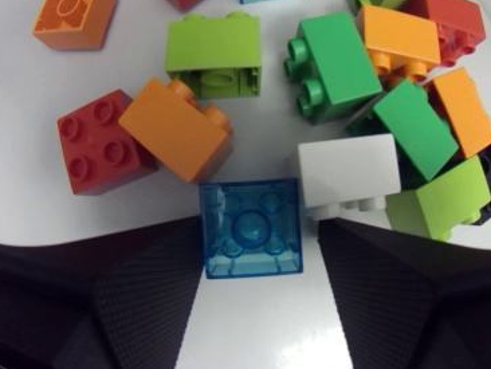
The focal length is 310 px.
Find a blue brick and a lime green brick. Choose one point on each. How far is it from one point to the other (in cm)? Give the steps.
Blue brick: at (250, 209), depth ≈ 9.6 cm
Lime green brick: at (215, 43), depth ≈ 9.4 cm
Offset across the image ≈ 5.5 cm
Depth offset = 9.6 - 9.4 = 0.2 cm
Distance = √(offset across the image² + depth offset²) = √(5.5² + 0.2²) = 5.5 cm
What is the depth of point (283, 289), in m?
0.111
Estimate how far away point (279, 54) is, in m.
0.128
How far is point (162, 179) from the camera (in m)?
0.117
